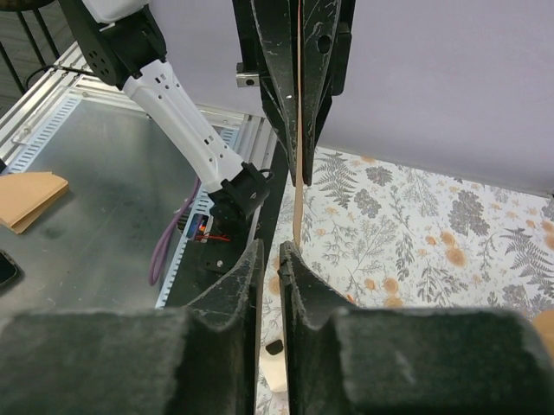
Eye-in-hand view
[request] Which one's further back, the surface at x=66, y=129 or the surface at x=378, y=15?
A. the surface at x=378, y=15
B. the surface at x=66, y=129
[reply] B
[request] Which one's further back, the surface at x=180, y=74 or the surface at x=387, y=374?
A. the surface at x=180, y=74
B. the surface at x=387, y=374
[reply] A
[request] Find the depth of the surface at x=476, y=223.
A. 16 inches
B. 28 inches
[reply] B
[request] If I drew a straight line from the surface at x=35, y=88 to the surface at x=476, y=223, how long would it be?
A. 193 inches
B. 89 inches
C. 19 inches
D. 41 inches
[reply] D
[request] Checking: how far is the surface at x=378, y=15 from the surface at x=180, y=74?
A. 62 inches
B. 17 inches
C. 9 inches
D. 32 inches
[reply] B
[request] Along the viewing direction, how far away is the surface at x=35, y=88?
A. 31 inches
B. 56 inches
[reply] A
[request] Give me the depth of the surface at x=495, y=188.
A. 31 inches
B. 8 inches
C. 15 inches
D. 4 inches
[reply] A
[request] Next, the distance between the surface at x=495, y=188 and the surface at x=387, y=374.
A. 17 inches
B. 35 inches
[reply] B
